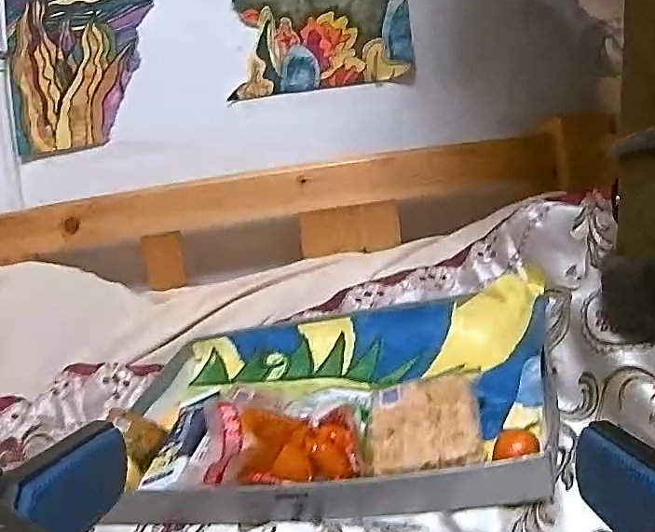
Between the point at (1,517) and the shallow grey rectangular tray at (390,494), which is further from where the shot was taken? -> the shallow grey rectangular tray at (390,494)
Tell me the distance from the camera to the pale beige crispy square at (428,424). Answer in centimetres. -> approximately 46.1 cm
Is the gap between the camera and the point at (424,448) smaller than 20 cm? Reply YES or NO. -> NO
I'd like to know the distance between the pale beige crispy square at (428,424) and the small round orange fruit at (518,444). Answer in centimetres. -> approximately 6.9 cm
Determine the distance from the shallow grey rectangular tray at (390,494) to the point at (203,9). Answer in centimetres. -> approximately 65.6 cm
How far apart are the point at (368,310) and the point at (424,448) in real space, point to point? Answer in centimetres. -> approximately 24.0 cm
How far is the point at (203,9) from where the picture was taken? Answer in centimetres. -> approximately 83.6 cm
